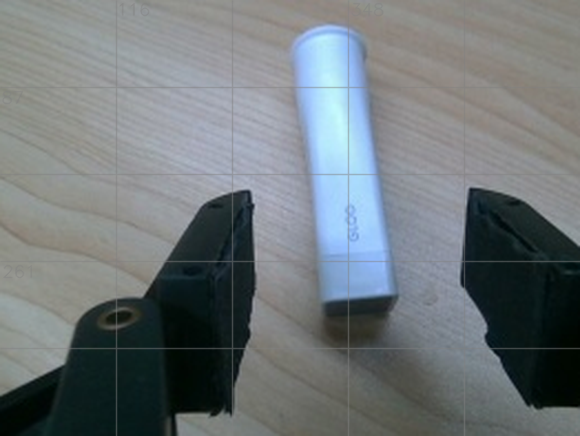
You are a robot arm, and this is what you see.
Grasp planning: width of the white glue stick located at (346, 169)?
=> 2.0 cm
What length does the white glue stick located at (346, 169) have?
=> 9.1 cm
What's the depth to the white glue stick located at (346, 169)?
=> 13.5 cm
